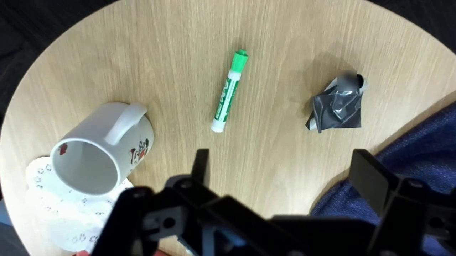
The span of the crumpled black wrapper from edge to edge is 6cm.
Seen from the camera, the crumpled black wrapper lies at a depth of 33cm.
From the lens, the mug is about 31cm away.
The Euclidean distance from the mug at [98, 124] to the crumpled black wrapper at [338, 110] measures 29cm.
